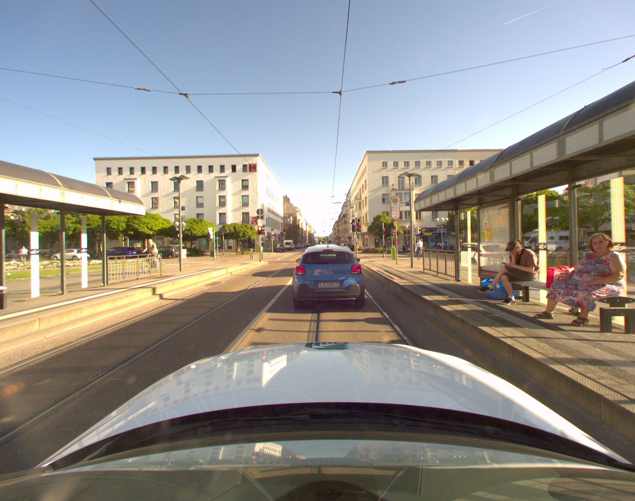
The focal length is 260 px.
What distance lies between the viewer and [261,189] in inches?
1984

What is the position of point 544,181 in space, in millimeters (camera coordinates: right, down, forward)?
(3862, -1173, 4384)

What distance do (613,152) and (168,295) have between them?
10278mm

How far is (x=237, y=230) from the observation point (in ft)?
125

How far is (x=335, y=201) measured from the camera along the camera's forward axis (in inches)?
1899

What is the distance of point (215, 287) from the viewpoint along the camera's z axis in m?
10.0

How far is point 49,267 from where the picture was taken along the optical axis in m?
18.8

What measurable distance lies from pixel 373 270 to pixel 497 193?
6099mm

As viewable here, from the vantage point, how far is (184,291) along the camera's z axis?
900 centimetres

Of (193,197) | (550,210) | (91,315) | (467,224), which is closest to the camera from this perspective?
(91,315)

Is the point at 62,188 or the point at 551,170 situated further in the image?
the point at 62,188

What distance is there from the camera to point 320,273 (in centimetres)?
600

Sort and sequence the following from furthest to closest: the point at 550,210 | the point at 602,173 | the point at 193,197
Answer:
the point at 193,197 → the point at 550,210 → the point at 602,173

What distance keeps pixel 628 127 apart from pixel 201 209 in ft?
173

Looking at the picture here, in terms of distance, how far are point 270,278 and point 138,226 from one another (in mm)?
33323

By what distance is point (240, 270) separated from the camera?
49.5 feet

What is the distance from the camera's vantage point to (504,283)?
200 inches

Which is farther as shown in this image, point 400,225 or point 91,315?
point 400,225

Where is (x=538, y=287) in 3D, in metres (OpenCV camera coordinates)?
(3.77, 0.61, 4.44)

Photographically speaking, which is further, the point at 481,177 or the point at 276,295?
the point at 276,295

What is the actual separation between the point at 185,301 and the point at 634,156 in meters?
9.28

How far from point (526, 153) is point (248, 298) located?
6.78m

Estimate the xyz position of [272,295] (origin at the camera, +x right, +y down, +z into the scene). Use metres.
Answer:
(-1.30, 1.28, 7.81)
